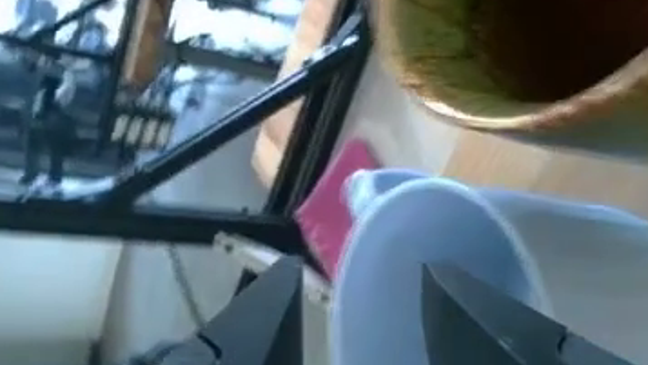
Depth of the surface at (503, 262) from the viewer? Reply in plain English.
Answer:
It's 19.6 centimetres away.
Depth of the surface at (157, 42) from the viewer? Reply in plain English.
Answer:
It's 154.4 centimetres away.
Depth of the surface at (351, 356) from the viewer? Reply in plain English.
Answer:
It's 19.4 centimetres away.
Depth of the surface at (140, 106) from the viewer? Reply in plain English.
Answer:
It's 171.3 centimetres away.
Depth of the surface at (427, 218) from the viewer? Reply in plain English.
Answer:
It's 18.7 centimetres away.
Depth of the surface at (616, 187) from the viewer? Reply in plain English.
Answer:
It's 21.3 centimetres away.
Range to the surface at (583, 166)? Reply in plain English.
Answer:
It's 22.6 centimetres away.
